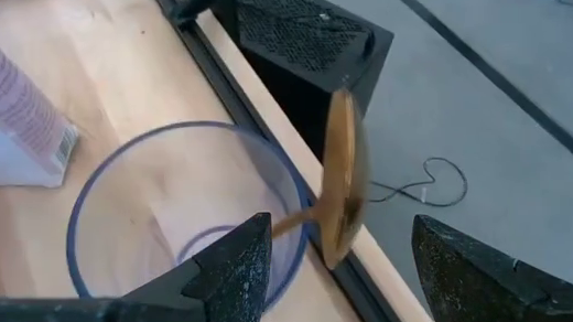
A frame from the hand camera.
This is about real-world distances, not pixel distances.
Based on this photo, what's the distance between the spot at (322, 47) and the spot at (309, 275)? 61.1 cm
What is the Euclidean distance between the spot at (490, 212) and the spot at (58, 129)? 133.7 cm
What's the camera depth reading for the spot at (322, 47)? 78.0 cm
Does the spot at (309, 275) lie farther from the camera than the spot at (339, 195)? yes
